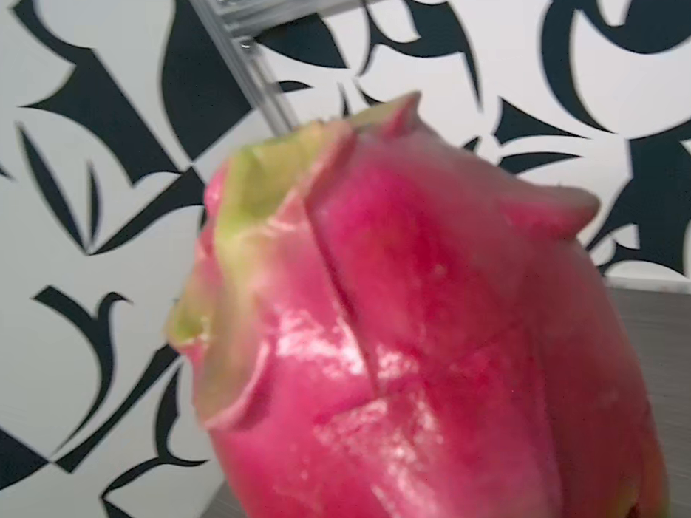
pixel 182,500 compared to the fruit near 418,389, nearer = fruit near 418,389
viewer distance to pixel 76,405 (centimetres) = 63.2
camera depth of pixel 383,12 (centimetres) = 58.2
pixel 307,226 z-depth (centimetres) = 6.6
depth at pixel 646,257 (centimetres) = 57.2
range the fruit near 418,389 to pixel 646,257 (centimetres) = 63.6
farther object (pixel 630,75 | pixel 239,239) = pixel 630,75
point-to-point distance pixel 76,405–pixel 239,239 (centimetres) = 64.3
